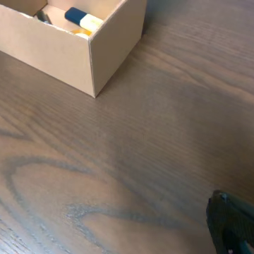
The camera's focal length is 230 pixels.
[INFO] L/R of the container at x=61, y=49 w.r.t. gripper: Left
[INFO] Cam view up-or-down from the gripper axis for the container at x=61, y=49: Up
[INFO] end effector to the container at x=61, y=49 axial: 20.4 centimeters
